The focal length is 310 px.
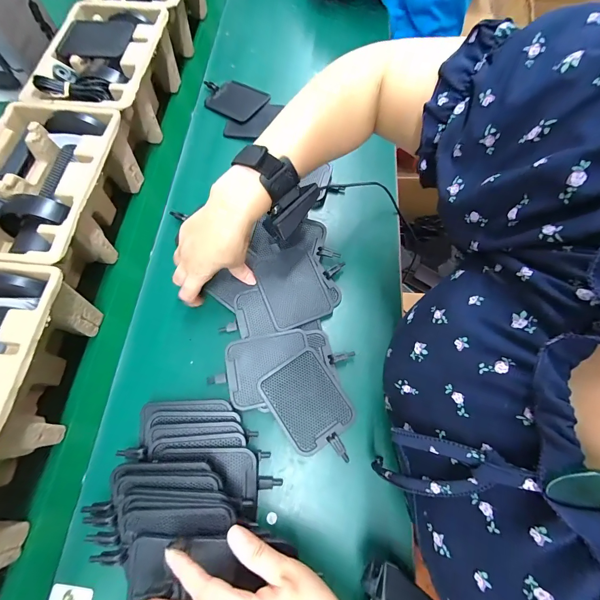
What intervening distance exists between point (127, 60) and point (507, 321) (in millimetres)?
571

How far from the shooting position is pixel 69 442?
362 mm

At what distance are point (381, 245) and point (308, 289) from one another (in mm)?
149

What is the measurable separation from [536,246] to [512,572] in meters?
0.18

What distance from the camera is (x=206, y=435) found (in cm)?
32.7

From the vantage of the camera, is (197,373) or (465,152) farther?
(197,373)

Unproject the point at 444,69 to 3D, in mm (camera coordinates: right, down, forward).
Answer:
(102, -162, 220)

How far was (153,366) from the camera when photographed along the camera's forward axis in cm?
38.3

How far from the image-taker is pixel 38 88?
41.0 cm

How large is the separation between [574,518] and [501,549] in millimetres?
53

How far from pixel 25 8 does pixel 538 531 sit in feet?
2.98

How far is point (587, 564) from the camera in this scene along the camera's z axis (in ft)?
0.46

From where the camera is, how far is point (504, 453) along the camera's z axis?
0.18 metres

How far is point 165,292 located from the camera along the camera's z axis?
0.41 metres

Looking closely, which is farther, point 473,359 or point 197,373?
point 197,373

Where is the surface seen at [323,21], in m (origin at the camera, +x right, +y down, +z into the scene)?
(0.049, -0.569, 0.639)

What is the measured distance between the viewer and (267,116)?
52.5 centimetres

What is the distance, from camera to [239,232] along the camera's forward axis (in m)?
0.32

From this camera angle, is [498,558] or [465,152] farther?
[465,152]

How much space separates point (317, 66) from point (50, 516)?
868 millimetres

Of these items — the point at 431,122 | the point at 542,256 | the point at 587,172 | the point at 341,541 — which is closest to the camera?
the point at 587,172

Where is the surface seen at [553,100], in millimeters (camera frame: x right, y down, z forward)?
(139, -109, 171)

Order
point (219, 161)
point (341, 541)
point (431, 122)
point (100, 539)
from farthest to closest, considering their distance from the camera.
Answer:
point (219, 161), point (341, 541), point (100, 539), point (431, 122)
